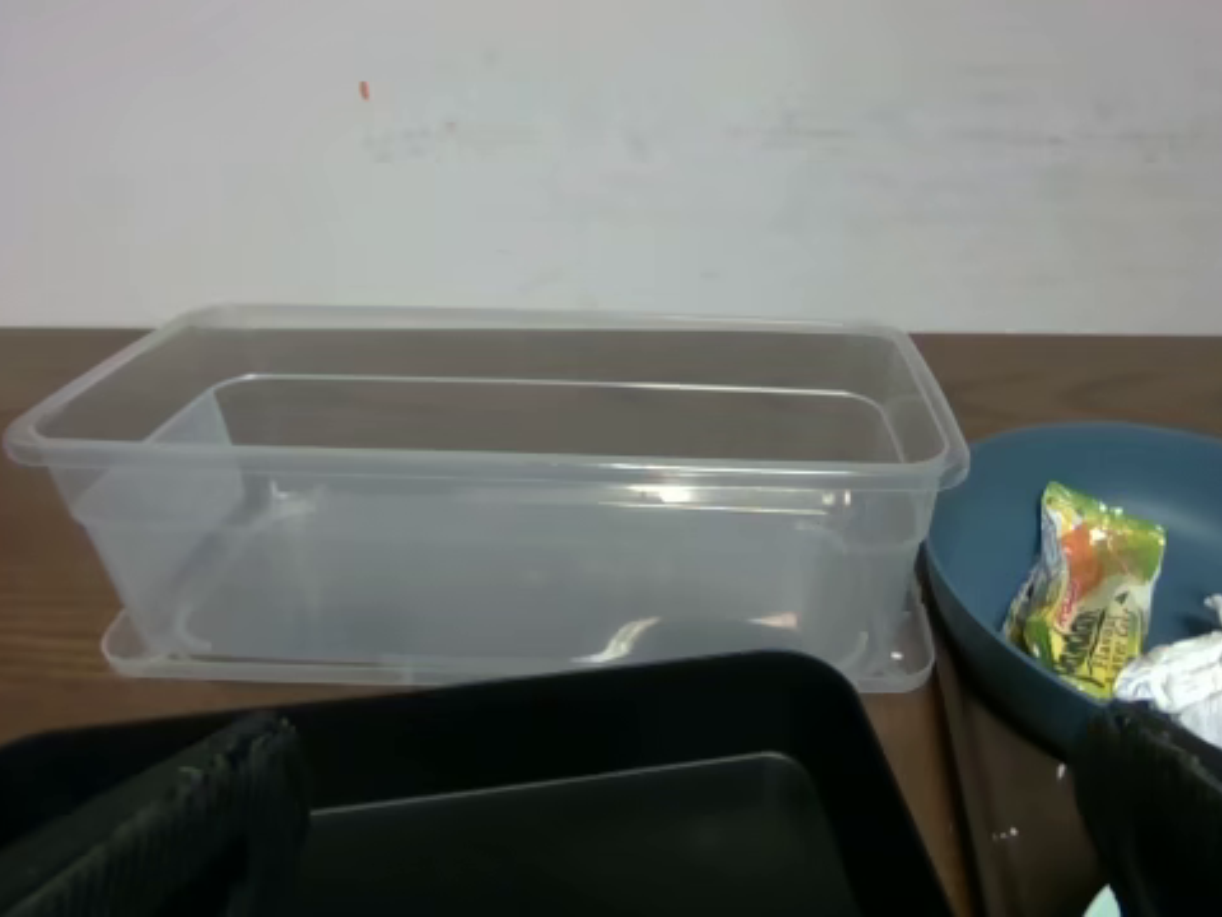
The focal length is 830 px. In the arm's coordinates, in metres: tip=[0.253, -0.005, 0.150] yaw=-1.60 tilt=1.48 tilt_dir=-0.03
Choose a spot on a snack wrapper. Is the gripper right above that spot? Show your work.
Snack wrapper: at (1078, 612)
Spot straight below the gripper: below the picture
Offset right in the picture ≈ 0.160 m
Offset up in the picture ≈ 0.184 m
Picture right, in the arm's axes = (cos(yaw), sin(yaw)) = (cos(-1.60), sin(-1.60)) = (-0.029, -1.000)
Picture up, in the arm's axes = (-sin(yaw), cos(yaw)) = (1.000, -0.029)
Move = offset right × picture right + offset up × picture up = 0.160 × (-0.029, -1.000) + 0.184 × (1.000, -0.029) = (0.179, -0.165) m
New position = tip + move = (0.253, -0.005) + (0.179, -0.165) = (0.432, -0.170) m
Distance to move = √(0.179² + (-0.165)²) = 0.243 m
Lined up (within 0.02 m)? 0.243 ≥ 0.02, so no
